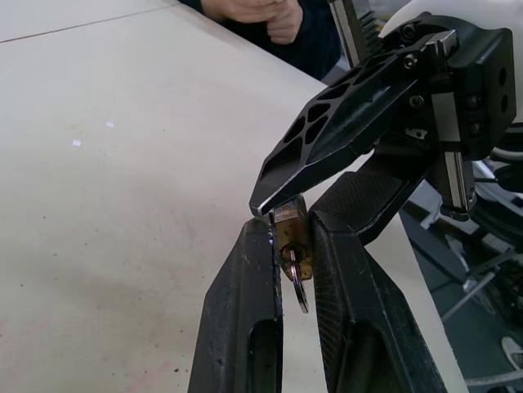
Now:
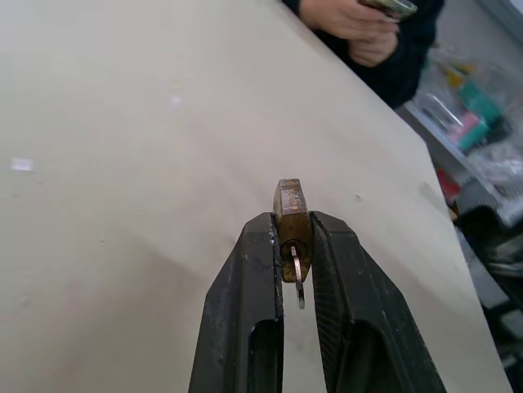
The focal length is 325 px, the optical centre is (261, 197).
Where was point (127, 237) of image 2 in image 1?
[57, 258]
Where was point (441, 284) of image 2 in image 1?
hidden
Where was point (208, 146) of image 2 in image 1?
[123, 167]
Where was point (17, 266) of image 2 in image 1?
out of view
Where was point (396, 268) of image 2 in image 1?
hidden
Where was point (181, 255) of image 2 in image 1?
[107, 259]
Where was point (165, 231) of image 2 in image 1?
[90, 245]
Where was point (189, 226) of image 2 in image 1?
[111, 236]
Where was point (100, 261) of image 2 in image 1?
[37, 280]
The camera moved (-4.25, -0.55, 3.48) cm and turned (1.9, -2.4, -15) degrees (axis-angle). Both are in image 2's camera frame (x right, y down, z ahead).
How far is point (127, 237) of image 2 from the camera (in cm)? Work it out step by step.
In image 1: (57, 258)
Lens distortion: small
Without the rotation = (57, 258) rotated by (-1.9, 2.4, 15) degrees = (65, 215)
Shift in x = 65 − 127 = -62 px
Pixels from centre = 65 − 261 = -196 px
Depth = (focal length × move right − pixels from centre × move ahead) ÷ shift = (325 × (-4.25) − (-196) × 3.48) ÷ (-62) = (-1381.25 − (-682.08)) ÷ (-62) = -699.17 ÷ (-62) = 11.3 cm
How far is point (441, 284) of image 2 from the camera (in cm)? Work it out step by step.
In image 1: hidden, so can't triangulate
Depth ≈ 25.2 cm
